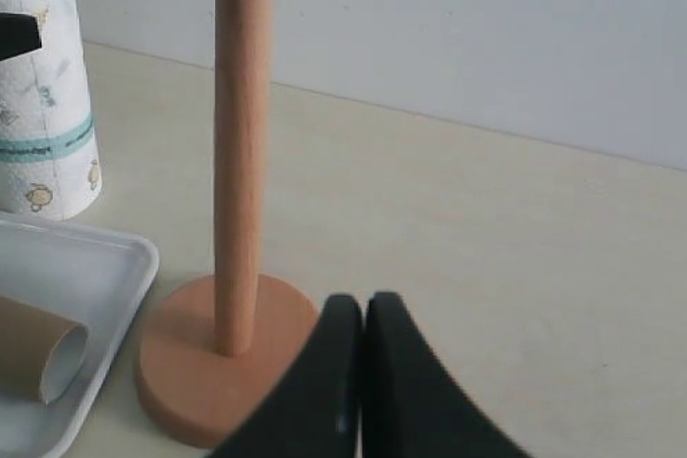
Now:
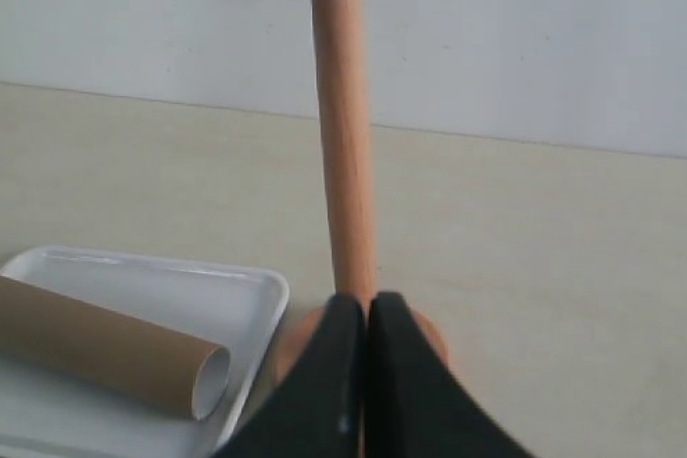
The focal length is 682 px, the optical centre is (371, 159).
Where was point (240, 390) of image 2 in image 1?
[97, 371]
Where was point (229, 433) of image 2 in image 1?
[84, 418]
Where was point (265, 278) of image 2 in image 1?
[134, 245]
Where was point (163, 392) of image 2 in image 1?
[6, 374]
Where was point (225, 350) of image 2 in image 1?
[82, 328]
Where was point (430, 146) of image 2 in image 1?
[320, 113]
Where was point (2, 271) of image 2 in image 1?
out of view
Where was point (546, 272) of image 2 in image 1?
[427, 254]
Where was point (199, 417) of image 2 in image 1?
[47, 400]
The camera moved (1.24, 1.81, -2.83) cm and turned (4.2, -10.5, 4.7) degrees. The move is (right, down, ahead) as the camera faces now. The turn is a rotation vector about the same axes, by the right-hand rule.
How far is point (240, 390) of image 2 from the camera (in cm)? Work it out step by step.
In image 1: (97, 371)
Lens distortion: small
Corrected for the turn = (97, 371) rotated by (-4.2, 10.5, -4.7) degrees = (248, 431)
Shift in y = 431 − 390 = 41 px
Pixels from centre = 431 − 159 = 272 px
Depth = (focal length × move down − pixels from centre × move ahead) ÷ shift = (682 × 1.81 − 272 × (-2.83)) ÷ 41 = (1234.42 − (-769.76)) ÷ 41 = 2004.18 ÷ 41 = 48.9 cm
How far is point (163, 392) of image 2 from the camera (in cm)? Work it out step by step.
In image 1: (6, 374)
Lens distortion: small
Corrected for the turn = (6, 374) rotated by (-4.2, 10.5, -4.7) degrees = (166, 435)
Shift in y = 435 − 392 = 43 px
Pixels from centre = 435 − 159 = 276 px
Depth = (focal length × move down − pixels from centre × move ahead) ÷ shift = (682 × 1.81 − 276 × (-2.83)) ÷ 43 = (1234.42 − (-781.08)) ÷ 43 = 2015.5 ÷ 43 = 46.9 cm
